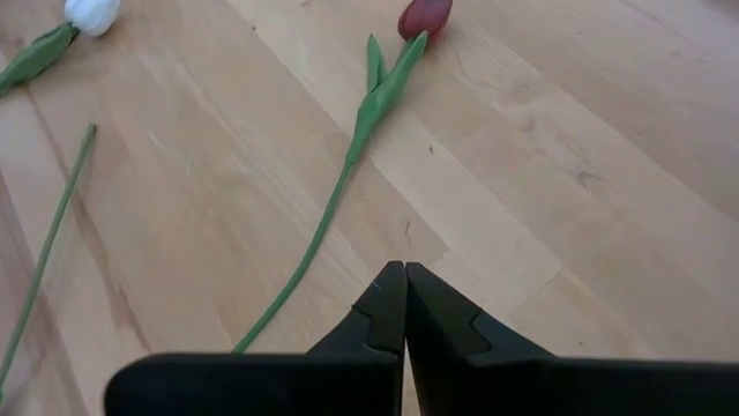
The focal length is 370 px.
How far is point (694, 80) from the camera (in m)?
0.255
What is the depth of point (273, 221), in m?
0.254
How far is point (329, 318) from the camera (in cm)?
22.7
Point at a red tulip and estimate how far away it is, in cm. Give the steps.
Position in the image: (424, 16)
Endpoints: (398, 20), (446, 20)
Apparent size = 446 - 398 = 48 px
True size: about 3.5 cm
Distance = focal length * true size / apparent size = 370 * 3.5 / 48 = 27.0 cm
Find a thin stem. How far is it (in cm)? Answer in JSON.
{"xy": [31, 294], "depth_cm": 25.6}
